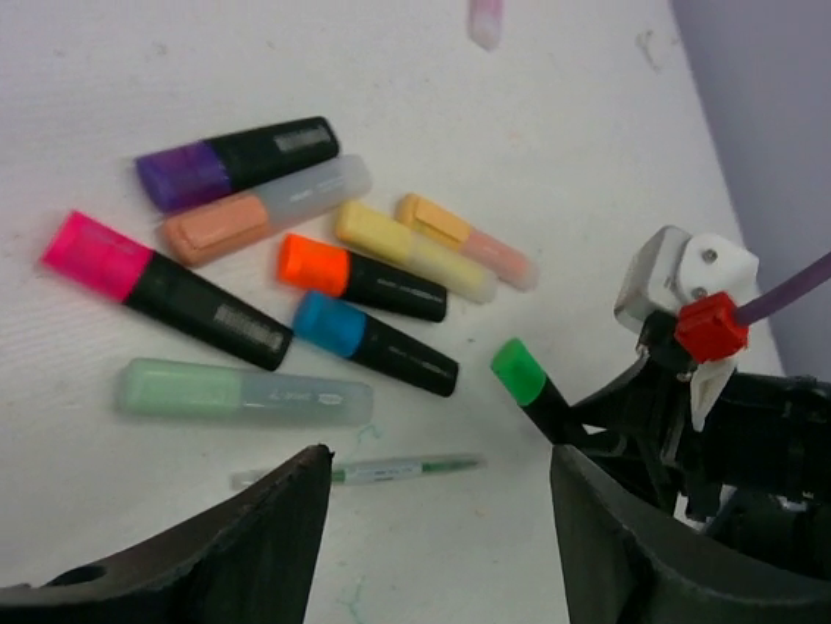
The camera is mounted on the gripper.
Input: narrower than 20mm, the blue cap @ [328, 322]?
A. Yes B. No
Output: B
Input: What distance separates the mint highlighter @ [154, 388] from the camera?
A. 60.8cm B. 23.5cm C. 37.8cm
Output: B
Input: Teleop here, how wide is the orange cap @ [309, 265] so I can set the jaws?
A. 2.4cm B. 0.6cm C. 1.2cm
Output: A
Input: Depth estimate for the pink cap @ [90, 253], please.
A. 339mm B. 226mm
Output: B
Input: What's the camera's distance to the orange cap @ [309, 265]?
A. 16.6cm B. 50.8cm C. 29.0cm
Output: C
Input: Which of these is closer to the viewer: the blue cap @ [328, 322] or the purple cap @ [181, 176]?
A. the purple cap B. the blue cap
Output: A
